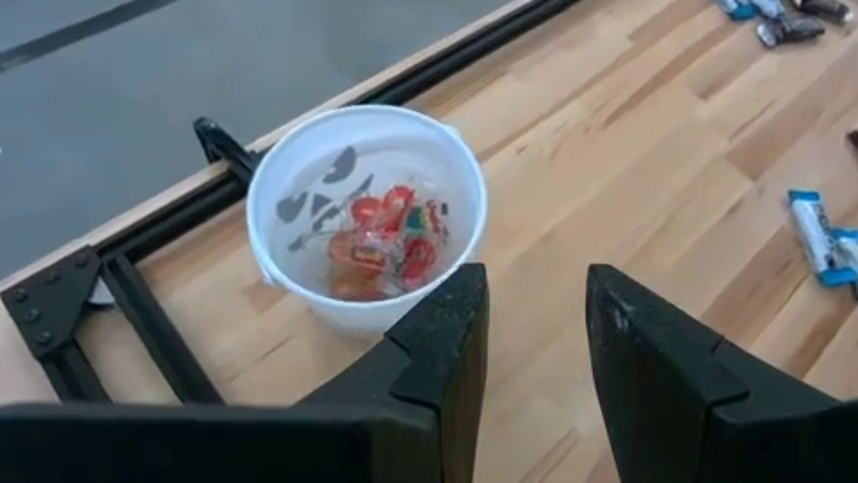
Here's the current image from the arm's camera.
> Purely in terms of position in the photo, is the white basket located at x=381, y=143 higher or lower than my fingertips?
In the photo, the white basket located at x=381, y=143 appears higher than the fingertips.
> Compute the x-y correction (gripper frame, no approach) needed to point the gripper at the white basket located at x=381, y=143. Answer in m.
The gripper should go 0.09 meters left and 0.05 meters down.
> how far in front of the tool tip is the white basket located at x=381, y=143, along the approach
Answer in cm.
Around 31 centimeters to go.
